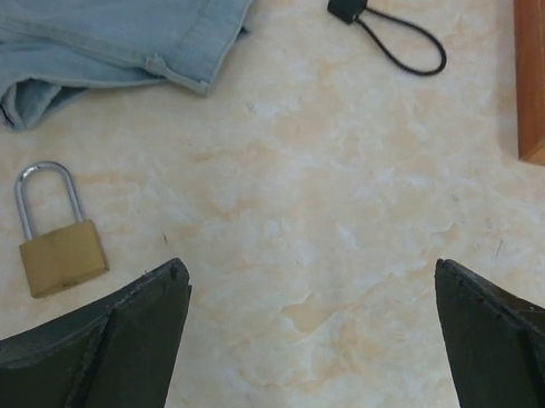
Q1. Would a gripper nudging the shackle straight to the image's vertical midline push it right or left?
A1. right

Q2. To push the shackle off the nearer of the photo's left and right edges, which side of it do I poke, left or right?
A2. right

